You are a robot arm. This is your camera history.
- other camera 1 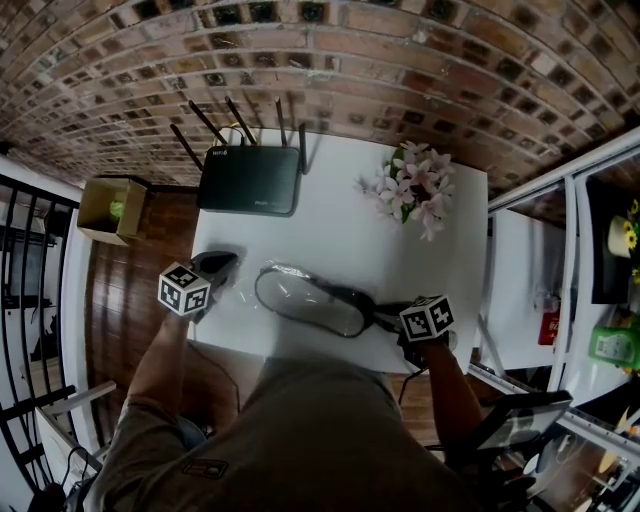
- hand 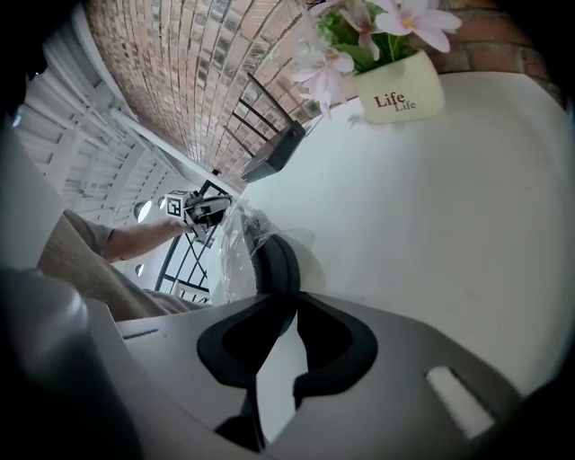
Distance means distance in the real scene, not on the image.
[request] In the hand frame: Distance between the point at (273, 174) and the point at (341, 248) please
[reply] 11.8 inches or so.
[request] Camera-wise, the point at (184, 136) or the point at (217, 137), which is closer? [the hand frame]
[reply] The nearer one is the point at (217, 137).
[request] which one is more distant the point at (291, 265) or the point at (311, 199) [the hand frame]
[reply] The point at (311, 199).
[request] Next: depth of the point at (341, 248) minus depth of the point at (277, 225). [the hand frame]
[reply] About -3.8 inches.
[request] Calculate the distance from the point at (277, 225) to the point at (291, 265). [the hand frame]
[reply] Around 3.7 inches, point to point.
